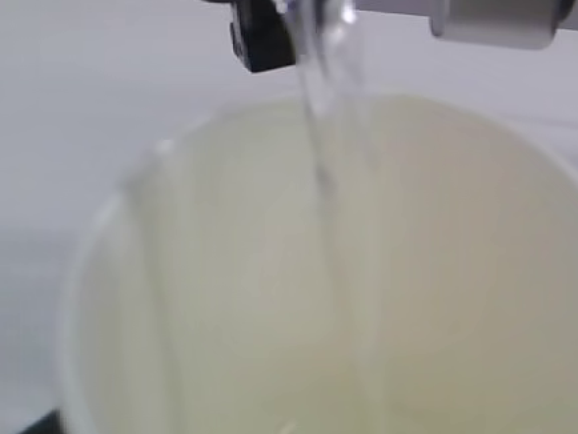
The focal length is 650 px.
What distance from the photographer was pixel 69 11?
0.52 m

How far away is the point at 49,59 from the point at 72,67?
0.02 metres

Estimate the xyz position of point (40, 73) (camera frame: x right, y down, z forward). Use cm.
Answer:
(-15.5, -9.0, 42.3)

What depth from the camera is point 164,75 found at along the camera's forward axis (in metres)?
0.42

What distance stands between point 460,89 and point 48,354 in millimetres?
278

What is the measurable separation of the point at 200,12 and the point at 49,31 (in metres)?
0.11

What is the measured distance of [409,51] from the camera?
17.57 inches

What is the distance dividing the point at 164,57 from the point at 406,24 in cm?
18.5

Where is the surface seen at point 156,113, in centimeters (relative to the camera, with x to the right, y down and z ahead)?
(-7.5, -5.9, 37.6)

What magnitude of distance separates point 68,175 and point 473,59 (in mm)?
271

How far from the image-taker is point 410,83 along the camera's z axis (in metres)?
0.40

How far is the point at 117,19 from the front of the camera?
19.84 inches

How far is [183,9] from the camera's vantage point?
520 millimetres

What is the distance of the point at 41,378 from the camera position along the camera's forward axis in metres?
0.23

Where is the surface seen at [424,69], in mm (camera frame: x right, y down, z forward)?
(89, -97, 421)

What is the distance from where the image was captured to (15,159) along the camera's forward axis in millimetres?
339

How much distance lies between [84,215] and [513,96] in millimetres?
253

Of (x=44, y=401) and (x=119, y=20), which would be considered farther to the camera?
(x=119, y=20)

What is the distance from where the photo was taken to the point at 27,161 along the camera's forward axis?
0.34 metres
